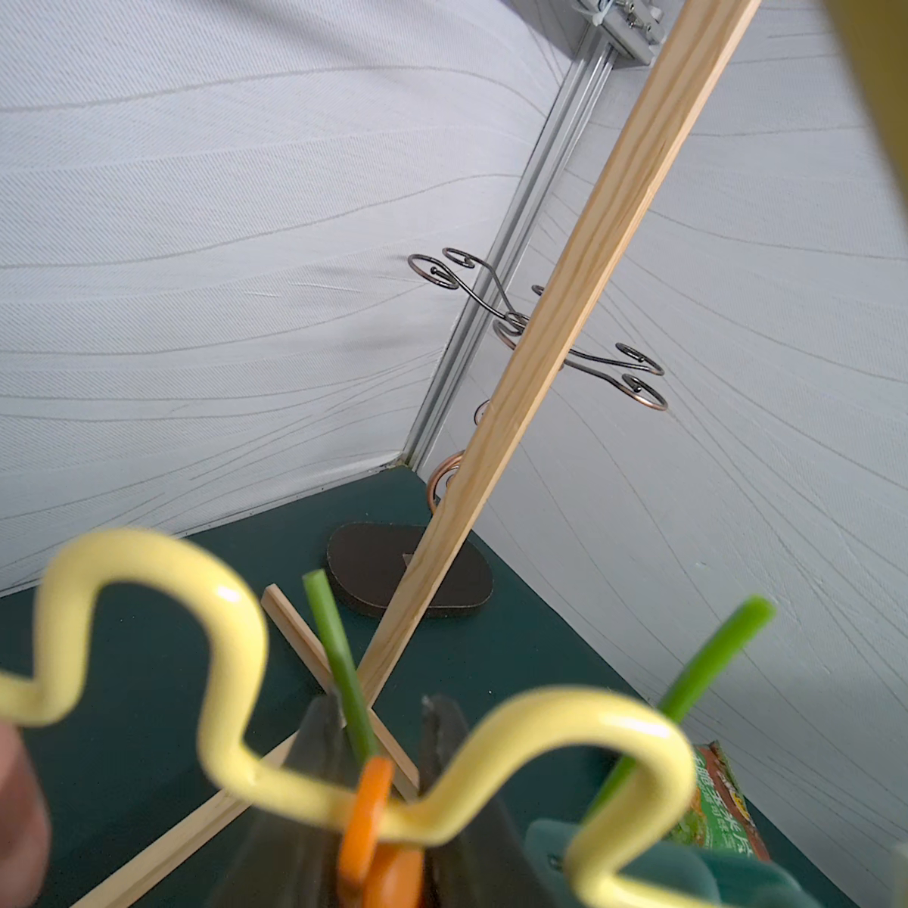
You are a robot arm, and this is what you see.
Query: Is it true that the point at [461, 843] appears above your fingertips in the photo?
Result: no
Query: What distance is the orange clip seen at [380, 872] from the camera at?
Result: 0.063 m
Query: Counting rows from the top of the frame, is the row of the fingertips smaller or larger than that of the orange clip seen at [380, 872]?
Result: smaller
